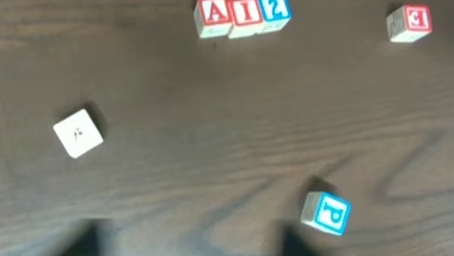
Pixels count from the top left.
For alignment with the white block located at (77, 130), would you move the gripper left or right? Left.
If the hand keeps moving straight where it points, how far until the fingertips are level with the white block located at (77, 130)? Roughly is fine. 9 inches.
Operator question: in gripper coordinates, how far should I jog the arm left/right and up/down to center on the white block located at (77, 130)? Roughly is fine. Left 4 inches / down 4 inches.
